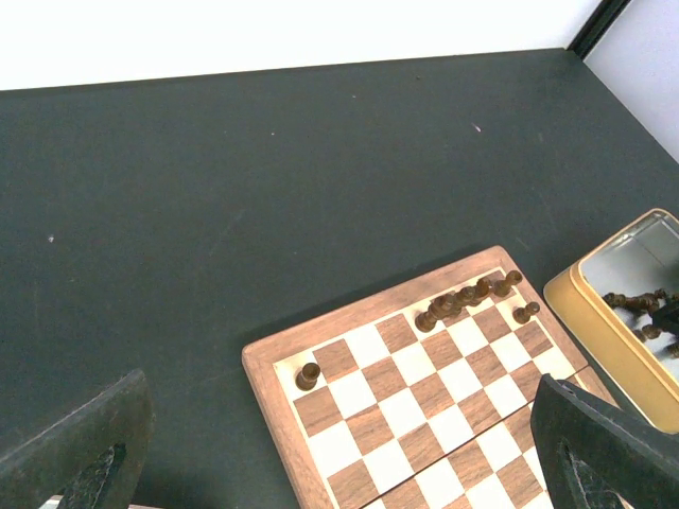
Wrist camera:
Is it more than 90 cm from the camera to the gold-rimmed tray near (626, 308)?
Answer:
No.
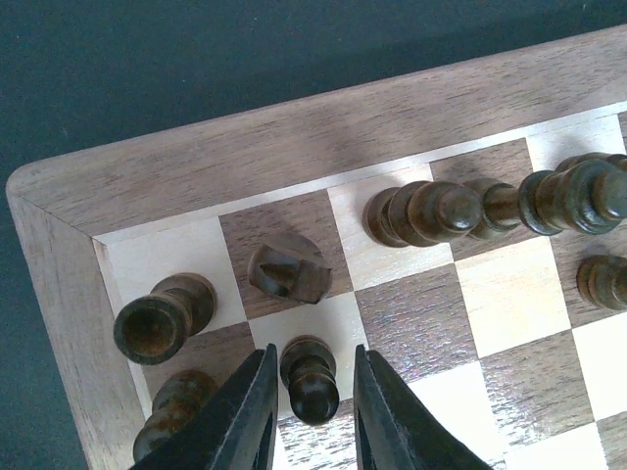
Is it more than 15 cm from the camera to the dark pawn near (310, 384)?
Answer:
No.
